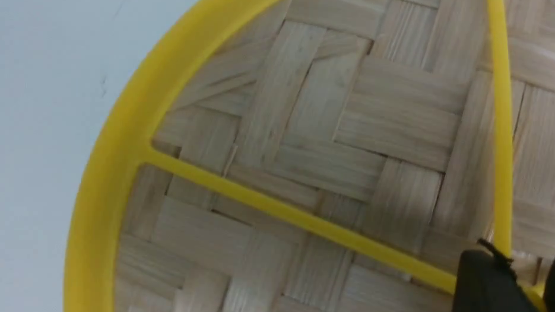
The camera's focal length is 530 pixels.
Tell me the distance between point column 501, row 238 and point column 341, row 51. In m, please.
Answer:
0.060 meters.
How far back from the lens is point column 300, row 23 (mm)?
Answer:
143 millimeters.
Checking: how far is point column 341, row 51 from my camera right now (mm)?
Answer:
137 millimeters.
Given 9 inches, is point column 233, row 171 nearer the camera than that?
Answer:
Yep.
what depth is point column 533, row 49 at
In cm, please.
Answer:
13.2 centimeters.
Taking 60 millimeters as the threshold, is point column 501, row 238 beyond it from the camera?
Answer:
Yep.
